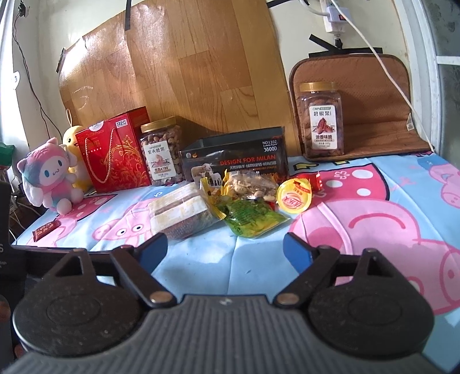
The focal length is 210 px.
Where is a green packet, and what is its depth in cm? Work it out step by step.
Location: (249, 218)
Endpoints: (226, 216), (284, 222)
Apparent span = sqrt((284 - 226)^2 + (222 - 216)^2) = 58 px
True span ≈ 7.4 cm
Depth = focal length * true span / apparent span = 210 * 7.4 / 58 = 26.8 cm
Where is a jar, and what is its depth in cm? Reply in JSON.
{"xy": [321, 120], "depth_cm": 39.6}
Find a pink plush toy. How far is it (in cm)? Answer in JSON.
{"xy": [47, 178], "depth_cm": 40.4}
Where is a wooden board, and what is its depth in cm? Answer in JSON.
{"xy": [201, 61], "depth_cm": 48.2}
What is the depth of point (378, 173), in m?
0.30
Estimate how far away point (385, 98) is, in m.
0.42
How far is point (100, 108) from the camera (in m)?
0.58
